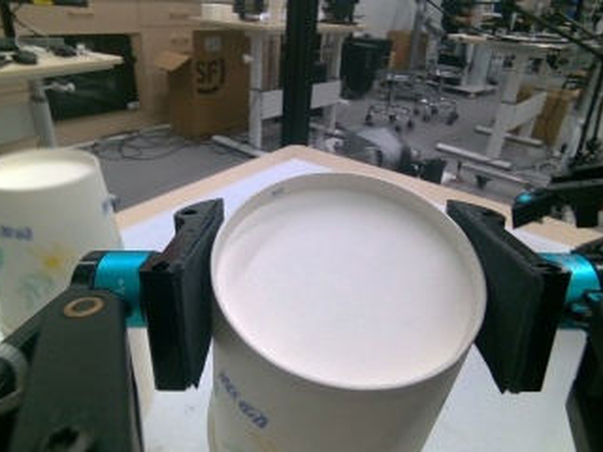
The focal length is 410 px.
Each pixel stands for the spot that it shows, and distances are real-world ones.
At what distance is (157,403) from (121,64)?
2715 mm

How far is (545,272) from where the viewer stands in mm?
73

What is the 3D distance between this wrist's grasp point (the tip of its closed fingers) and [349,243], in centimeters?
2.2

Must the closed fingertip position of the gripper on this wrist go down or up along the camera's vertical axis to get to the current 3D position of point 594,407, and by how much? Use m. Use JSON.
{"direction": "down", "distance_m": 0.023}

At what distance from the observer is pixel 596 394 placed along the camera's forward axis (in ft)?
0.223

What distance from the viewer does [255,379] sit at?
72 millimetres

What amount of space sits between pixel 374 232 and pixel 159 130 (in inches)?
116.93

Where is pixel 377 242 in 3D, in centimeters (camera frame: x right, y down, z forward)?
(1.7, 0.4, 9.3)

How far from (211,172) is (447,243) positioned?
2.242 meters

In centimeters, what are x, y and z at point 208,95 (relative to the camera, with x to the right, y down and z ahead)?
(-58.7, -82.3, 256.0)

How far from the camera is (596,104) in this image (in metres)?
1.544

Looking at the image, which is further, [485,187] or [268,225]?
[485,187]

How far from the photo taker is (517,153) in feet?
9.237

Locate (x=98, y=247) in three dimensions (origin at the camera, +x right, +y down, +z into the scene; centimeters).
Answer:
(-10.0, 1.1, 20.1)

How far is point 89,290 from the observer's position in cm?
7.4

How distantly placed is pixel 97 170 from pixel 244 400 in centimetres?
16.1

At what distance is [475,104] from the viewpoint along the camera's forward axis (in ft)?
13.686

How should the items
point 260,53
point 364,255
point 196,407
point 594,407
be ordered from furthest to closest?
point 260,53 > point 196,407 > point 364,255 > point 594,407

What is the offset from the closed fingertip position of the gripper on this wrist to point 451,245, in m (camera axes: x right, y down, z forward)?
(0.025, -0.003, -0.021)

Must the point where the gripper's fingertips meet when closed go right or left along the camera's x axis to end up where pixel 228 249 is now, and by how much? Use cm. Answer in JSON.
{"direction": "left", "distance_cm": 2.4}

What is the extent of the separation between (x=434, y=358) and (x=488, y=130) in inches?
143.10

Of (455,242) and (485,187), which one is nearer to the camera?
(455,242)

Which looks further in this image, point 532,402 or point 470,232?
point 532,402

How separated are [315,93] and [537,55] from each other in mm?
1422

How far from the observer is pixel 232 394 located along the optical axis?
8.0 centimetres

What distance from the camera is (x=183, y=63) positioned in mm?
2430

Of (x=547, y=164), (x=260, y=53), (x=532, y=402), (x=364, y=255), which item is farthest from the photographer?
(x=547, y=164)
